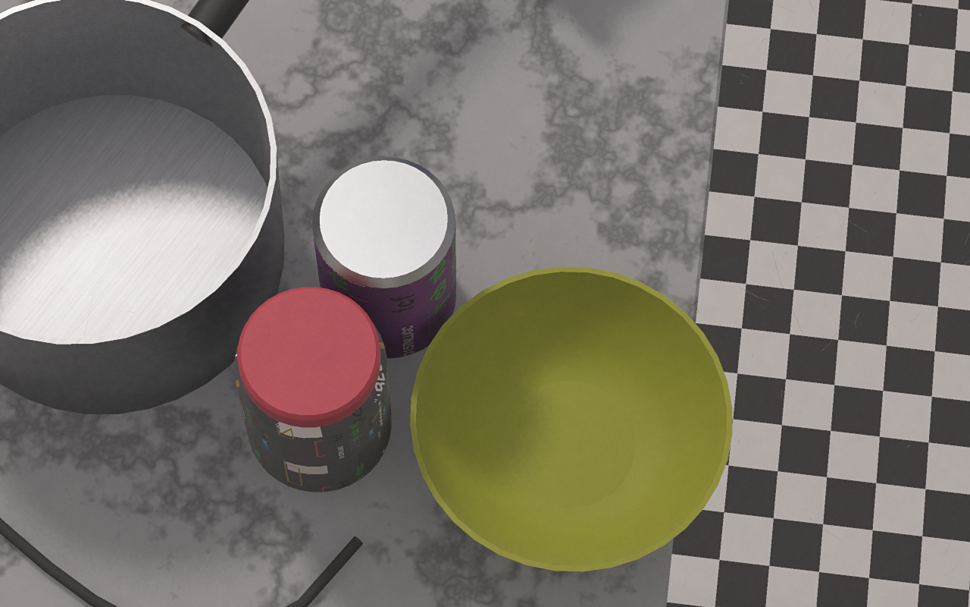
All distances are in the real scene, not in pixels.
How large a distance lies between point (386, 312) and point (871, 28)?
118.1cm

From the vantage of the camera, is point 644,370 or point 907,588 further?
point 907,588

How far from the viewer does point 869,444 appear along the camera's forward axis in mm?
2350

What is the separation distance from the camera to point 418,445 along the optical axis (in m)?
1.418

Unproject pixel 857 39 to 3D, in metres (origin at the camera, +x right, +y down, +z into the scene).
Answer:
(0.342, -0.242, 2.495)

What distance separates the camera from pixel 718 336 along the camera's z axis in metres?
2.386

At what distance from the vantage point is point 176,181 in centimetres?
152.3

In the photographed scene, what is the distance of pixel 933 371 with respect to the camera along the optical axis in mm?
2376

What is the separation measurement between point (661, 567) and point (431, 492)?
134 mm

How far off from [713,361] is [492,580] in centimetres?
16.5

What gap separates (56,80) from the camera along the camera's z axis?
1.515 m

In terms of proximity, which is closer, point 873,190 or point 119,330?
point 119,330

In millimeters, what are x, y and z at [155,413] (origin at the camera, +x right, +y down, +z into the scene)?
(-179, 60, 1476)

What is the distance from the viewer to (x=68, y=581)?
4.706 feet

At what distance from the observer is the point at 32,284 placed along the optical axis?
1499mm

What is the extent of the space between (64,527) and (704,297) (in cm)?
104.4
